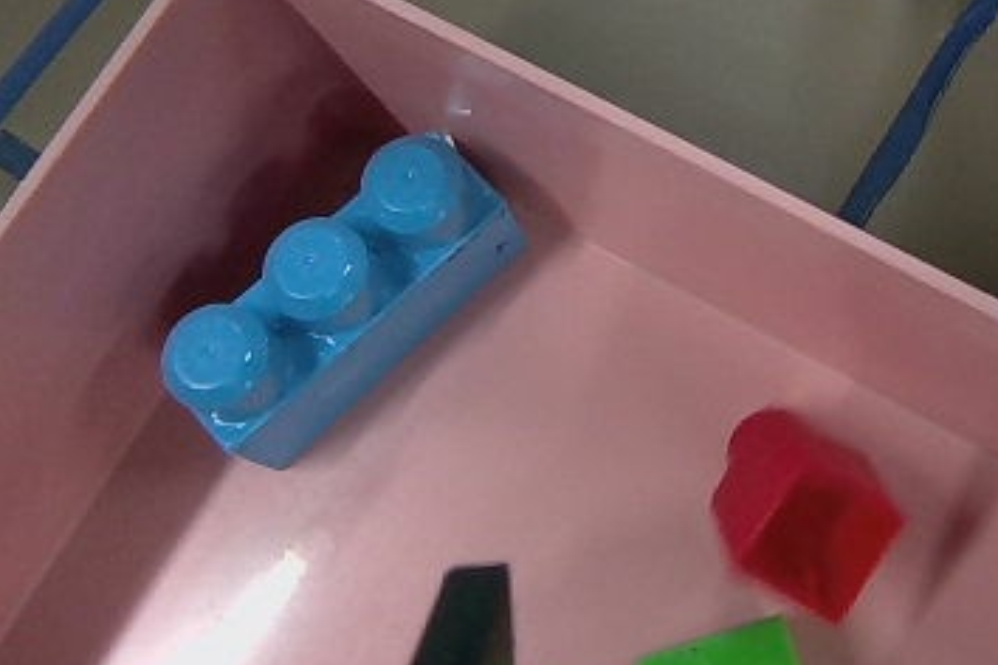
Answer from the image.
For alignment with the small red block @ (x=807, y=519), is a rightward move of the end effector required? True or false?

True.

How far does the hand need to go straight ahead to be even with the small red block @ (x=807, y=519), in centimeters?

17.1 centimeters in the pointing direction.

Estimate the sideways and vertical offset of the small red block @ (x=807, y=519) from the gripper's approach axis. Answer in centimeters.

You'd move 1.9 centimeters right and 5.3 centimeters down.

